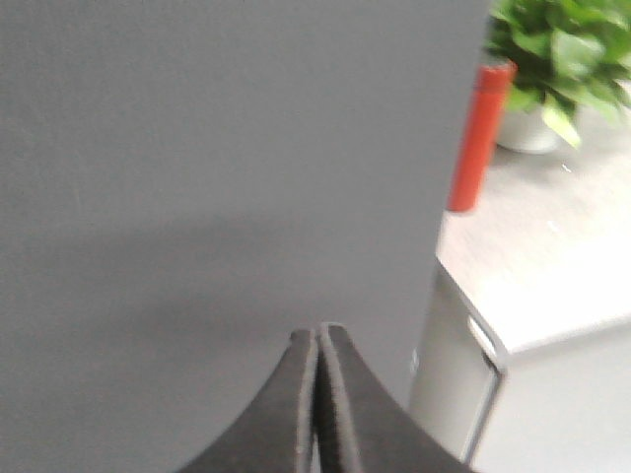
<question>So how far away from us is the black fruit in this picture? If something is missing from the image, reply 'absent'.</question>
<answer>absent</answer>
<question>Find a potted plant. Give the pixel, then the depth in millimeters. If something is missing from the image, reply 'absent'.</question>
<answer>column 557, row 50, 709 mm</answer>
